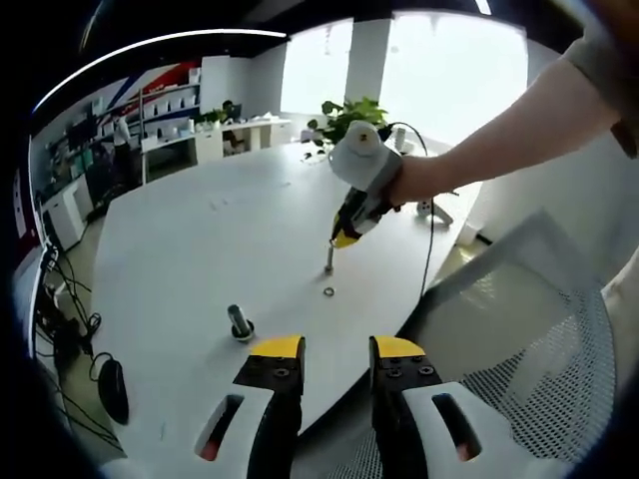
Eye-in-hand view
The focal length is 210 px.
At what distance from the camera does the spot at (163, 312) appear (inches)? Digits only. 10.7
From this vantage point, how far off is the spot at (172, 229) (inches)? Digits only. 18.1
how far between the spot at (163, 312) and the spot at (193, 118)
Measure in inches. Digits only. 145.2
Where along the depth axis is the spot at (193, 118), counting from the camera (inches)? Digits only. 96.9
Q: distance between the spot at (362, 107) and the spot at (412, 241) (inches)? Digits only. 30.3
